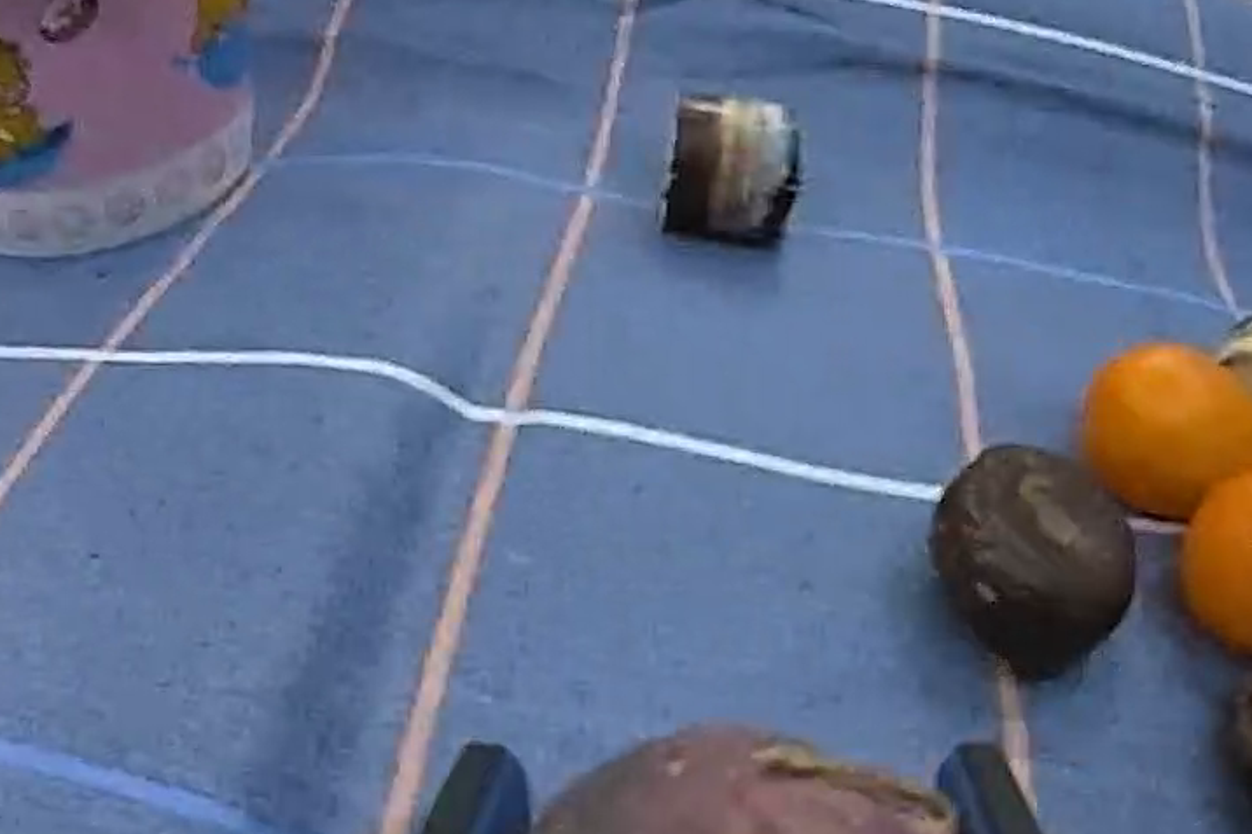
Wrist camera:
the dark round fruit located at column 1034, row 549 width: 3.6 cm
